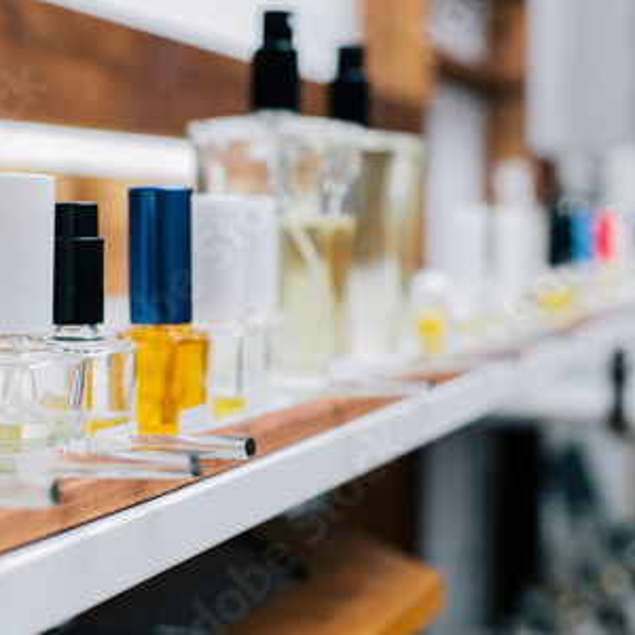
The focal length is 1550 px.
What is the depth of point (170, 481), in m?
0.38
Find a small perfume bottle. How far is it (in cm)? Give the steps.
Pixel: (295, 185)
Edge pixels: (265, 15), (324, 371)
Size in the image = √((324 − 265)² + (371 − 15)²) = 361 px
Actual size ≈ 12.7 cm
Distance from the camera = focal length × actual size / size in the image = 1550 × 12.7 / 361 = 54.5 cm
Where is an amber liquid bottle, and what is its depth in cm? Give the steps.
Pixel: (166, 314)
Edge pixels: (155, 187), (176, 432)
Size in the image = √((176 − 155)² + (432 − 187)²) = 246 px
Actual size ≈ 6.8 cm
Distance from the camera = focal length × actual size / size in the image = 1550 × 6.8 / 246 = 42.8 cm
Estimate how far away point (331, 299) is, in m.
0.55
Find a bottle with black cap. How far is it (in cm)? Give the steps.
Pixel: (377, 214)
Edge pixels: (356, 45), (386, 358)
Size in the image = √((386 − 356)² + (358 − 45)²) = 314 px
Actual size ≈ 12.5 cm
Distance from the camera = focal length × actual size / size in the image = 1550 × 12.5 / 314 = 61.7 cm
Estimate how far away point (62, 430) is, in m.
0.39
